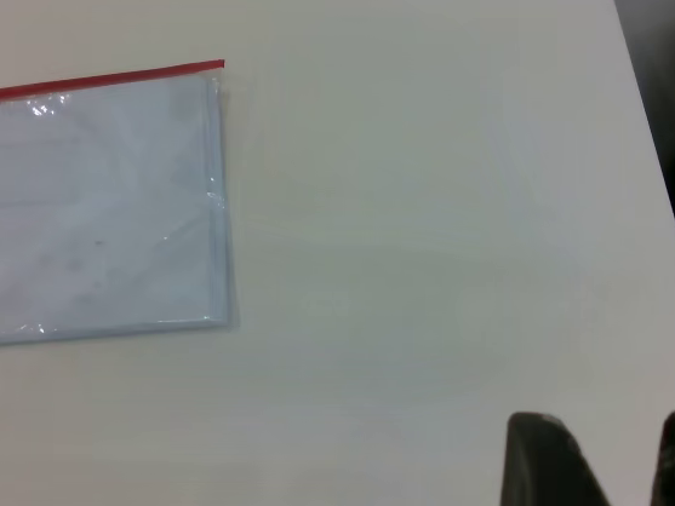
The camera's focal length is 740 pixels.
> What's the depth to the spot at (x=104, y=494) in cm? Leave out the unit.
45.1
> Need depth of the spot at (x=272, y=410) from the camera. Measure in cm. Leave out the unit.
48.1
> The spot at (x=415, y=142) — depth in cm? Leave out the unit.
60.3
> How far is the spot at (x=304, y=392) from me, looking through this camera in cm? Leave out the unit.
48.9
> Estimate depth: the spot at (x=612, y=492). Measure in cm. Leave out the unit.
46.2
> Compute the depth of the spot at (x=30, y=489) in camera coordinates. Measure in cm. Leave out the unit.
45.1
